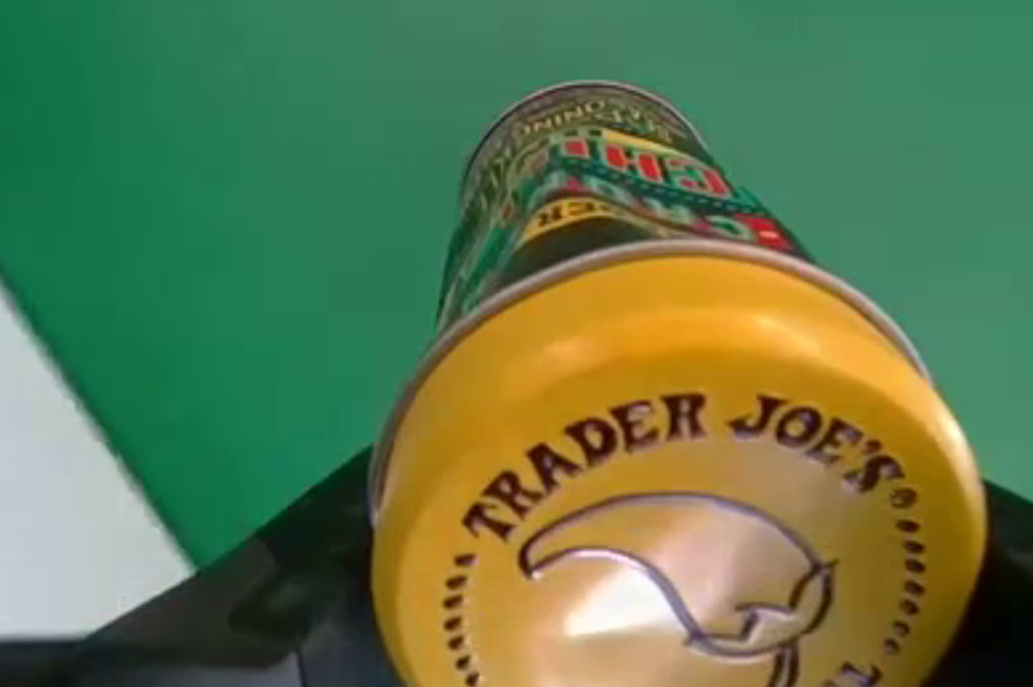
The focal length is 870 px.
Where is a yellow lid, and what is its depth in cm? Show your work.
Pixel: (682, 512)
Endpoints: (379, 527), (983, 527)
Size in pixels = 983 - 379 = 604 px
True size ~ 4.8 cm
Depth = focal length * true size / size in pixels = 870 * 4.8 / 604 = 6.9 cm
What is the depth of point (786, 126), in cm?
19.8
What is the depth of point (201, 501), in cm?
22.2
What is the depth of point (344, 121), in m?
0.206
